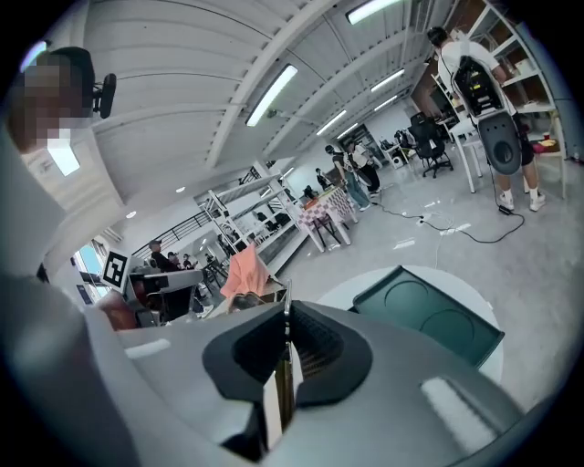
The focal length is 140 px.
Who's closer to the camera, pixel (201, 178) or pixel (312, 114)? Answer: pixel (201, 178)
What's the z-distance of pixel (316, 294) from the camera? Give it in m. Just the number. Answer: 1.53
Does pixel (342, 203) appear deeper in the image than pixel (263, 285)? True or false? Answer: true
Can you tell how far pixel (341, 268) is from the camera? Give it in m. Just the number. Answer: 1.64
I'd like the distance from the camera to pixel (223, 199). Give it in m. Just the number. Answer: 2.49
